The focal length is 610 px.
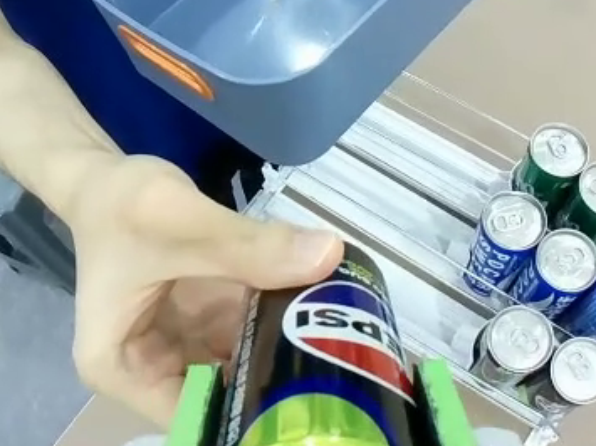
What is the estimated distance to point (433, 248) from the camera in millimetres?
587

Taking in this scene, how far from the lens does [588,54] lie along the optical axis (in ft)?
2.172

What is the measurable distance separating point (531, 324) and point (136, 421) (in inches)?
14.88

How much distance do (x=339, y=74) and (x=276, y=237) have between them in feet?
0.534

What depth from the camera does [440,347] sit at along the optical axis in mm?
549

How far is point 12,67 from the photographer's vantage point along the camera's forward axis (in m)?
0.317

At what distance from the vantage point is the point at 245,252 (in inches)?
7.03

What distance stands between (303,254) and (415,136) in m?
0.496

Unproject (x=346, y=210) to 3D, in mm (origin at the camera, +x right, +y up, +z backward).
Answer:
(50, 13, -616)

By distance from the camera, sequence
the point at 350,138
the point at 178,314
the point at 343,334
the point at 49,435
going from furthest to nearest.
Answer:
the point at 49,435 → the point at 350,138 → the point at 178,314 → the point at 343,334

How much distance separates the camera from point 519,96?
2.131 ft

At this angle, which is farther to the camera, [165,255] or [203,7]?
[203,7]

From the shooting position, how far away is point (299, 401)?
0.382 feet

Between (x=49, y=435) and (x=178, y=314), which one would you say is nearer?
(x=178, y=314)

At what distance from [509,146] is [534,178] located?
0.154 m

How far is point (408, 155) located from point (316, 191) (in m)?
0.106

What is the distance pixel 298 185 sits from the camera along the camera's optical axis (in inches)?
24.94

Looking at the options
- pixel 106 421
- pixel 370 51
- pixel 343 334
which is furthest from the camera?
pixel 106 421

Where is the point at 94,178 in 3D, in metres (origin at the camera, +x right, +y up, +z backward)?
(-0.078, 0.017, -0.222)

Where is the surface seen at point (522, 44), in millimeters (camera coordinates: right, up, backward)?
(272, 216, -677)

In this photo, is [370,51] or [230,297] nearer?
[230,297]

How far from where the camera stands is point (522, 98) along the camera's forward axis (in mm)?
648

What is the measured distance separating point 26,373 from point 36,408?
0.103 meters
